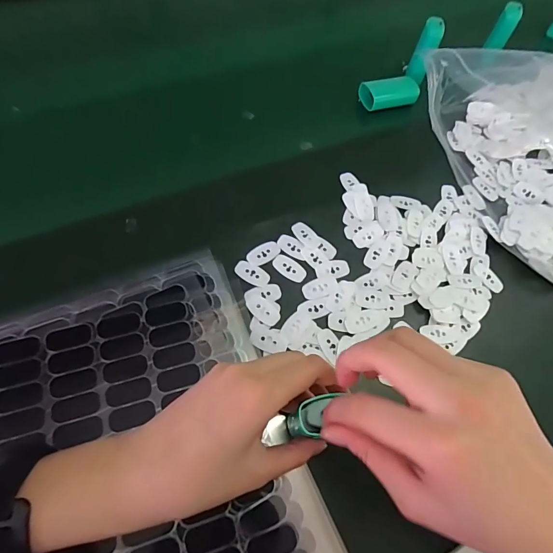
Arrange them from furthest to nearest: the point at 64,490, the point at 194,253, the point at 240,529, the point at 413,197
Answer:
the point at 413,197 → the point at 194,253 → the point at 240,529 → the point at 64,490

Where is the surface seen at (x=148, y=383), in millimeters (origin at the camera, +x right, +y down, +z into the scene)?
(-91, 76, 265)

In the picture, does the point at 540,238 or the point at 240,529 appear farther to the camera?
the point at 540,238

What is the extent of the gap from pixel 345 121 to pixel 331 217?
0.149m

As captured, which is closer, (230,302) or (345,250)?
(230,302)

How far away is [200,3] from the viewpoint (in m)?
0.537

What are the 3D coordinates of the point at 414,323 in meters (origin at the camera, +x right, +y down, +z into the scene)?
(0.118, 0.040, 0.318)

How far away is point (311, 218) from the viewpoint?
0.348 meters

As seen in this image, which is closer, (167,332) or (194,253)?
(167,332)

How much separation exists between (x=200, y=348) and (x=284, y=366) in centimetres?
9.3

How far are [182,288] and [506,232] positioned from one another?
304 millimetres

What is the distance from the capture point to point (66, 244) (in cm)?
32.7

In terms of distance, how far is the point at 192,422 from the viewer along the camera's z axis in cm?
19.9

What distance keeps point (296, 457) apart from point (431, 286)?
19.2 cm

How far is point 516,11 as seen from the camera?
45.4 cm

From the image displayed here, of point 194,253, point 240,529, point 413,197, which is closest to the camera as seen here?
point 240,529

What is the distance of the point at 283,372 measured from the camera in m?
0.207

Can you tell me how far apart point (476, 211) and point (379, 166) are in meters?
0.107

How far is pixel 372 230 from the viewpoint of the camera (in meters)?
0.348

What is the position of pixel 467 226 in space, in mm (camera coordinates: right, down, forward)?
(186, -49, 362)

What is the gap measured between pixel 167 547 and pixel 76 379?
123 mm

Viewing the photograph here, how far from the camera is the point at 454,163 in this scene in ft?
1.286

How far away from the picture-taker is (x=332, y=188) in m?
0.364
